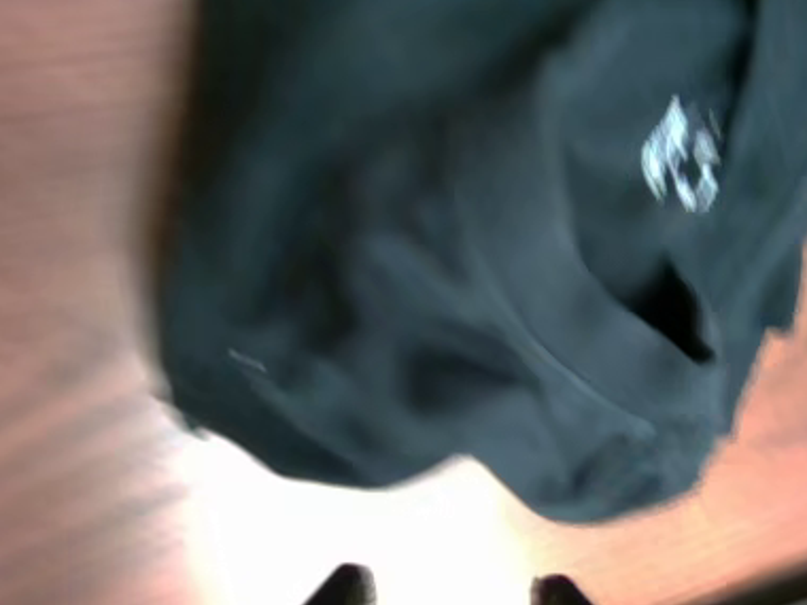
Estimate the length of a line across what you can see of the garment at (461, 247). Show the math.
Actual span ≈ 17.3 cm
Endpoints: (175, 247), (801, 247)
Span in pixels = 801 - 175 = 626 px
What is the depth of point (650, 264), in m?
0.177
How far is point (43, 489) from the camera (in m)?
0.203
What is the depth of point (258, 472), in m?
0.222
